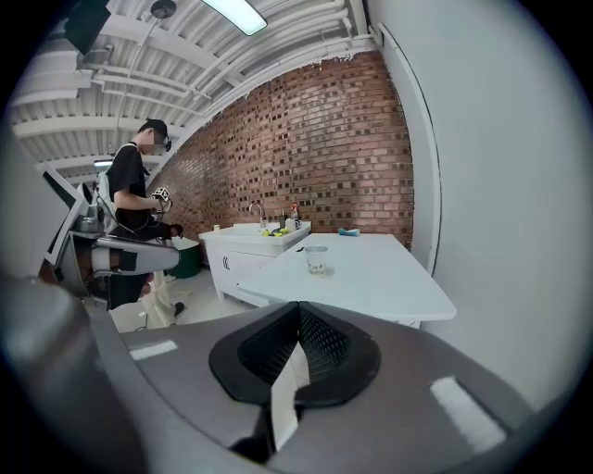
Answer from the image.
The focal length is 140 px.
Estimate the distance between the camera and point <281, 218>.
1246 mm
Determine whether point <317, 230> is positioned at a distance of less than 3000 mm from the camera.
yep
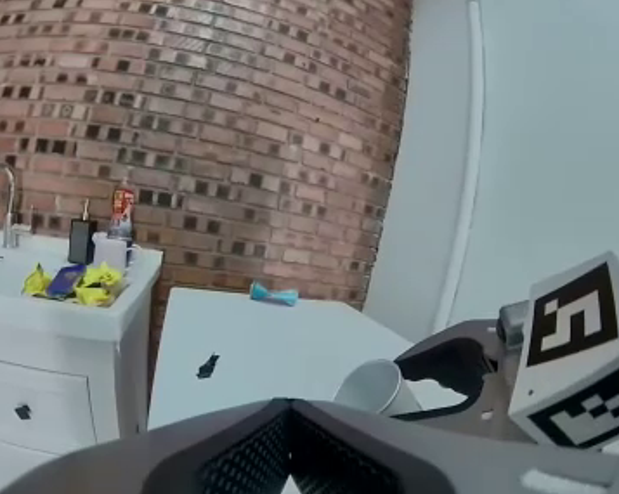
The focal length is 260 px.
Estimate the distance between the camera and point <432, 356>.
216 mm
Determine whether point <515, 184> is positioned at a distance of less than 1000 mm from the camera.
yep
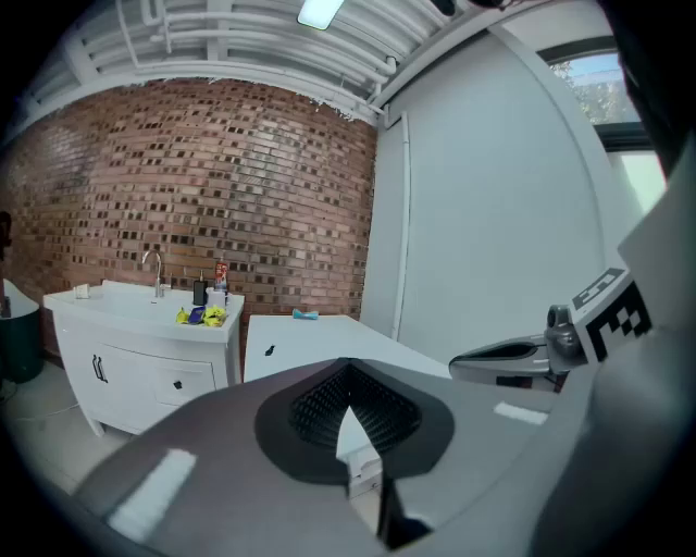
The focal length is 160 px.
Estimate the distance between the camera and point <493, 323>.
504 mm
Determine whether point <360, 136> is positioned at a distance of less than 2000 mm from the camera.
yep
